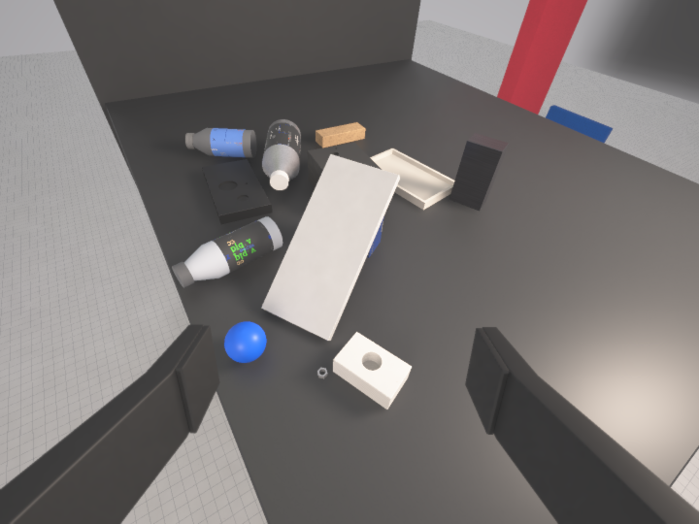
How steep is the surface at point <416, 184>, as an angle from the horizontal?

roughly 0 degrees

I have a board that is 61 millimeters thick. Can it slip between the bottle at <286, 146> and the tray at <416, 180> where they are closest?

yes

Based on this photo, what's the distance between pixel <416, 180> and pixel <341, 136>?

roughly 202 millimeters

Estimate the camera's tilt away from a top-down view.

roughly 45 degrees

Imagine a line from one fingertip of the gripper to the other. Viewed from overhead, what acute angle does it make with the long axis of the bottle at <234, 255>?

roughly 42 degrees

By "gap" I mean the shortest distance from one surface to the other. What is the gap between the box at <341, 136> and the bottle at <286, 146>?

roughly 46 millimeters

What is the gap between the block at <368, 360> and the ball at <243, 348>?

roughly 75 millimeters

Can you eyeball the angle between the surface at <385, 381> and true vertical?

roughly 90 degrees

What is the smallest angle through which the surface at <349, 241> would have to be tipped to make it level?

roughly 37 degrees

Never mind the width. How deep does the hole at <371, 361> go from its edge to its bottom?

roughly 18 millimeters

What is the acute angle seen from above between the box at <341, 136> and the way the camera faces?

roughly 56 degrees

